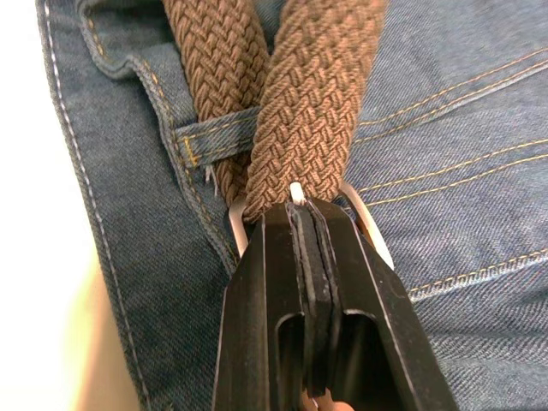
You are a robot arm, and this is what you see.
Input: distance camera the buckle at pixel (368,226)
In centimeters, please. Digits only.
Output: 10
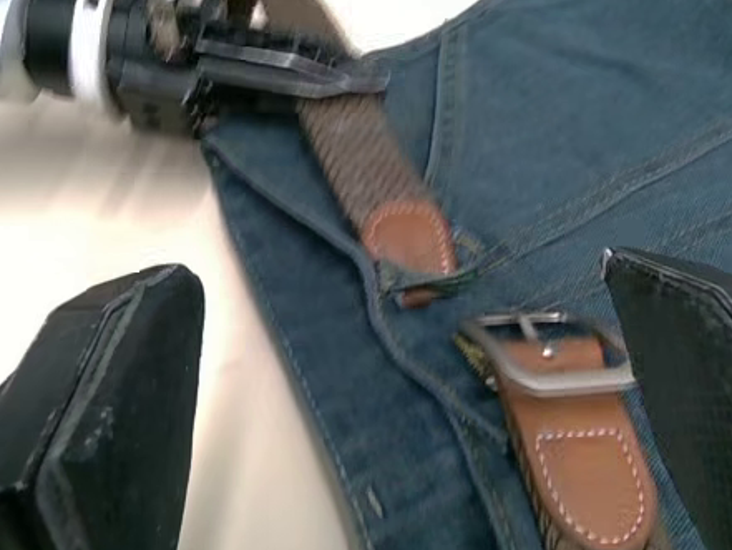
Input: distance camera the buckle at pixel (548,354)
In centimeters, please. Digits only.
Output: 20
